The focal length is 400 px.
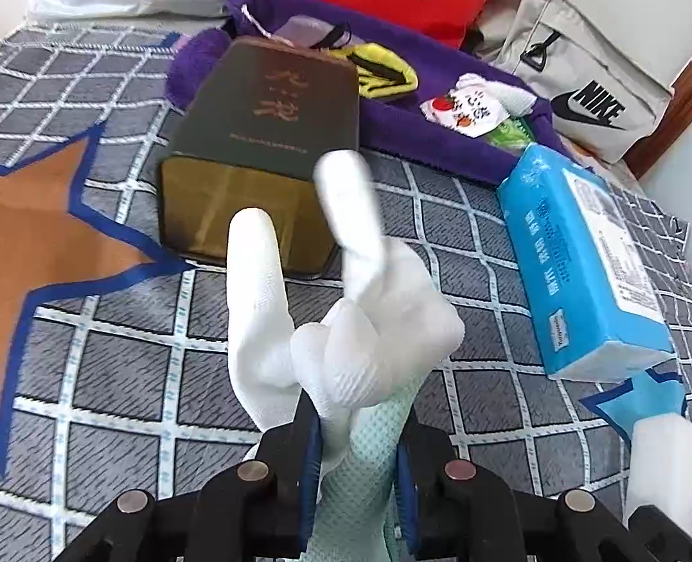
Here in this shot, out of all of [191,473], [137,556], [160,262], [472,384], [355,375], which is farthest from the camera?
[472,384]

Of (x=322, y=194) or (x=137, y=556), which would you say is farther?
(x=322, y=194)

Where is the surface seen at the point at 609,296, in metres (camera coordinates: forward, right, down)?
(0.180, 0.143, 0.007)

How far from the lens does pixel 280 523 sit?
0.063 meters

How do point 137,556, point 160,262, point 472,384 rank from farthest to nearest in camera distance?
point 472,384, point 160,262, point 137,556

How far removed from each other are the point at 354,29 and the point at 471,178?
21.5cm

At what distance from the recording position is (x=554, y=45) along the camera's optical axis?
1.211 ft

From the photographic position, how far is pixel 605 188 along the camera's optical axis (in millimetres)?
257

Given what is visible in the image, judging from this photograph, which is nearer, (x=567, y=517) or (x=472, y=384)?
(x=567, y=517)

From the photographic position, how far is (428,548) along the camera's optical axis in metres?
0.062

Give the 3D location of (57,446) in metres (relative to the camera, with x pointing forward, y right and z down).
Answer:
(0.108, -0.107, 0.060)

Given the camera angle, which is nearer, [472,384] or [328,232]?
[328,232]

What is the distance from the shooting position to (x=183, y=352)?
148mm

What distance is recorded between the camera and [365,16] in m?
0.351

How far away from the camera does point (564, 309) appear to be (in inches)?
7.86

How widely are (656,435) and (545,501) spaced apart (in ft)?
0.489

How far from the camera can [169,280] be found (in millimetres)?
163

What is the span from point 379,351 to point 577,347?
0.145 meters

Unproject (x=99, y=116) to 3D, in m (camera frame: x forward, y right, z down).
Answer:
(0.200, -0.157, -0.106)

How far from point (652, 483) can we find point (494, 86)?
0.361 meters

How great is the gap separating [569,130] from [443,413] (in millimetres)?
459

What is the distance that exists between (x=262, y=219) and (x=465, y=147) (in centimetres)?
18.4

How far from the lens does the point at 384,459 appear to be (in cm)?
9.4
